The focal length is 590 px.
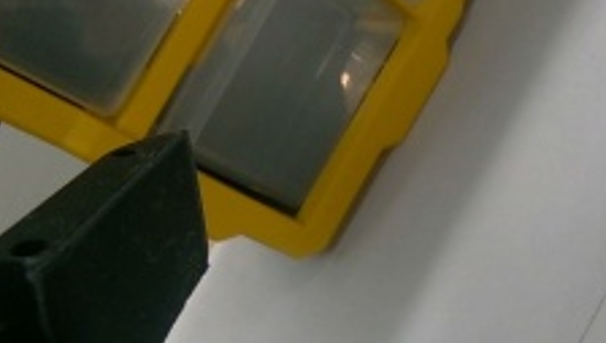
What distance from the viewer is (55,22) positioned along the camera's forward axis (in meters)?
0.244

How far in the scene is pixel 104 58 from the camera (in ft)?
0.825

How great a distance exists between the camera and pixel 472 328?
0.207m

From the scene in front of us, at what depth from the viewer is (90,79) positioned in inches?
9.88

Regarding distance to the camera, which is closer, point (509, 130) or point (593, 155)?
point (593, 155)

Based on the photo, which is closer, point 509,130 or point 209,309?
point 509,130

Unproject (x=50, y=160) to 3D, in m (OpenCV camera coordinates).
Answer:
(-0.481, -0.017, 1.251)

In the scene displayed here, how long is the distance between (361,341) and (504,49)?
0.493 feet

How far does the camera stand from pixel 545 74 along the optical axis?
23.8 cm

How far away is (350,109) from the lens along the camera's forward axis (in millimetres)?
299

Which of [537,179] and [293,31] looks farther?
[293,31]

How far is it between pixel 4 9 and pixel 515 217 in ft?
0.662

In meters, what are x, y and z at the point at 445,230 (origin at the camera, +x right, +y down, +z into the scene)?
(0.061, 0.025, 0.244)

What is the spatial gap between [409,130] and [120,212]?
234 mm

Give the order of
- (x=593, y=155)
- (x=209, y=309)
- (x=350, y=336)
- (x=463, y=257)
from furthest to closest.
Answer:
(x=209, y=309), (x=350, y=336), (x=463, y=257), (x=593, y=155)

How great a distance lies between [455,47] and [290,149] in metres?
0.102

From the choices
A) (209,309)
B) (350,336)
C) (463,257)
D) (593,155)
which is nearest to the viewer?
(593,155)

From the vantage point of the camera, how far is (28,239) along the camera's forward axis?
0.242ft

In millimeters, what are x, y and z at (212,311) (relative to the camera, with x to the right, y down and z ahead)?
(-56, 90, 386)

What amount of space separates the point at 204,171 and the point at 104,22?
0.072 meters

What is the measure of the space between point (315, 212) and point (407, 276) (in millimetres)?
61

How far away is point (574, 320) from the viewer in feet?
0.569

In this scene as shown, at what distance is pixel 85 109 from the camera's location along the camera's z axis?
0.252m
